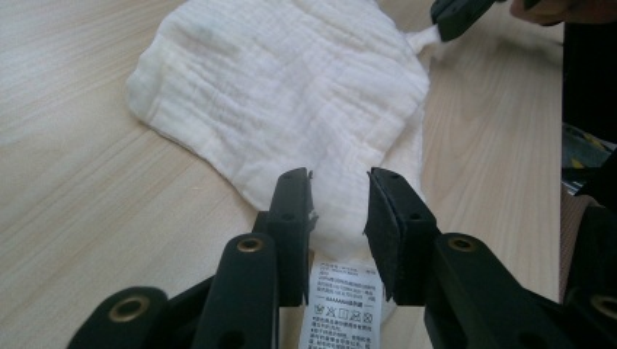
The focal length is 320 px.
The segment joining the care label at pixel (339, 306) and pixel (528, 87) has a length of 27 cm.
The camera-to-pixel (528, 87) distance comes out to 28 cm.
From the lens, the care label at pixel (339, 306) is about 13 cm away.
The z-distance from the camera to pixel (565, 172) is 116 cm.
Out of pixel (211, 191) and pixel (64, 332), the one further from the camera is pixel (211, 191).
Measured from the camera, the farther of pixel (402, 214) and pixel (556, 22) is pixel (556, 22).
